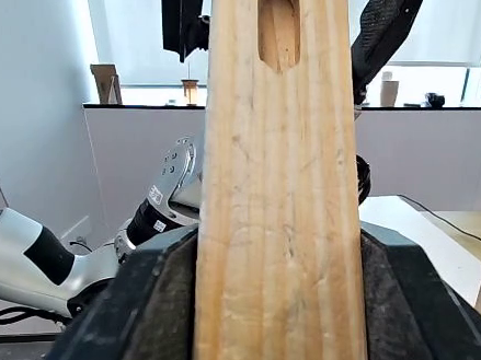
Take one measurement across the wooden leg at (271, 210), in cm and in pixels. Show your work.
True span ≈ 3.8 cm
Opposite edges: (202, 210), (356, 210)
Apparent span = 356 - 202 = 154 px
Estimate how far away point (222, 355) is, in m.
0.074
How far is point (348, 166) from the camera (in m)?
0.085
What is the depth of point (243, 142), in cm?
8.5
